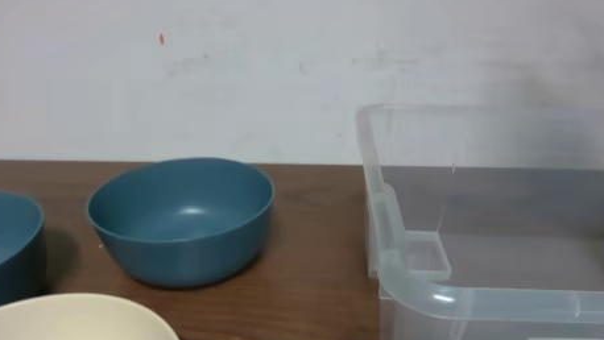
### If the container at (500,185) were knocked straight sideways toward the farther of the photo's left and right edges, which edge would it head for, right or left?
left

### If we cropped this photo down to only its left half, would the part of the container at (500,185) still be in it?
no

